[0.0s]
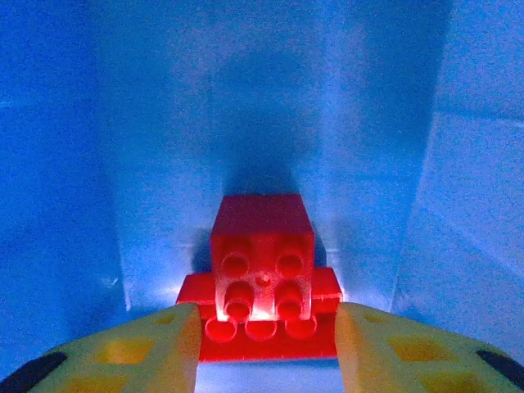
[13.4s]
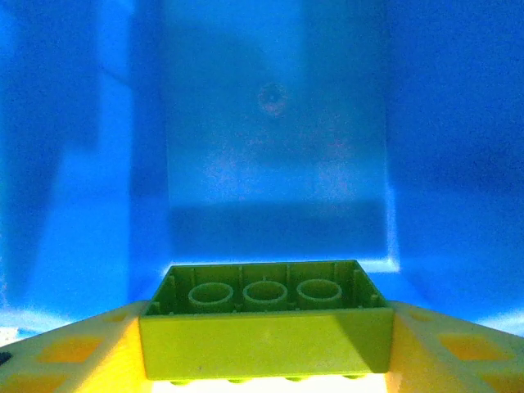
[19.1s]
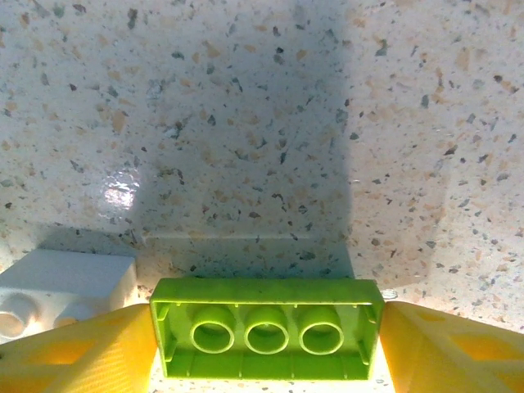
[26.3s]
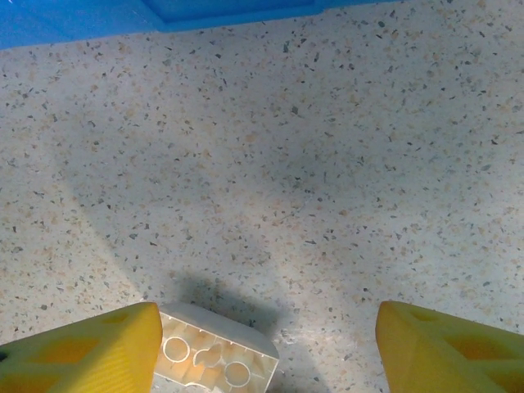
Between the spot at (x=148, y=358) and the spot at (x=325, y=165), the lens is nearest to the spot at (x=148, y=358).
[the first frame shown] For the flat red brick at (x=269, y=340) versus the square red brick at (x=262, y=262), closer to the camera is the square red brick.
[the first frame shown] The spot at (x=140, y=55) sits 4 inches from the camera.
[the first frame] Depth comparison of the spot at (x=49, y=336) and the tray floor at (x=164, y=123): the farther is the tray floor at (x=164, y=123).
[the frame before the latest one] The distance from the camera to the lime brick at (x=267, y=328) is 4 inches.
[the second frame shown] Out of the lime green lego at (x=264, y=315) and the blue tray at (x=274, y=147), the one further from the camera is the blue tray.
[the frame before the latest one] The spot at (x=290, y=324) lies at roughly 4 inches from the camera.
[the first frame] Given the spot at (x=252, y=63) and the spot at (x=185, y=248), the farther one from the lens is the spot at (x=185, y=248).
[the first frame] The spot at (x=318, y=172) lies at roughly 5 inches from the camera.
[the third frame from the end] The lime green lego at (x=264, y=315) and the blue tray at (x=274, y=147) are 5 inches apart.
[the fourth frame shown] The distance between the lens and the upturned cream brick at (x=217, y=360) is 6 inches.
